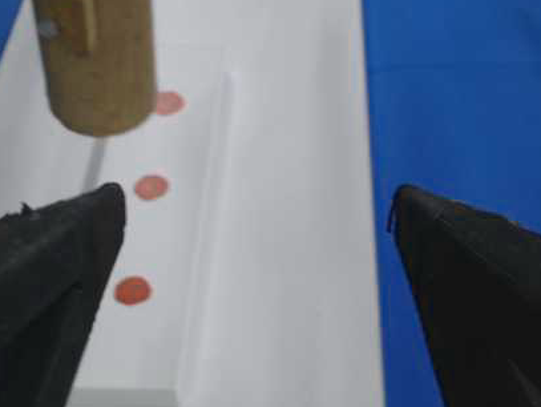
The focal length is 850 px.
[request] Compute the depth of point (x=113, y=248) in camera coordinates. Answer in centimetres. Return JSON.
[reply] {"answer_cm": 16.0}
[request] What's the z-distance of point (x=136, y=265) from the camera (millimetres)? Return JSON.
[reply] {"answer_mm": 385}
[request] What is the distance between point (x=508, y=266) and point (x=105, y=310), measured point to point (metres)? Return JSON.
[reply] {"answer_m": 0.280}
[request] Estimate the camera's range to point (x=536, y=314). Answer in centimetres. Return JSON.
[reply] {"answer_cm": 9.8}
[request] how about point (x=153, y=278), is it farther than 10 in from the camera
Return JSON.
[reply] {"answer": true}
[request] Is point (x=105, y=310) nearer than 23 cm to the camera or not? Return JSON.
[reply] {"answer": false}
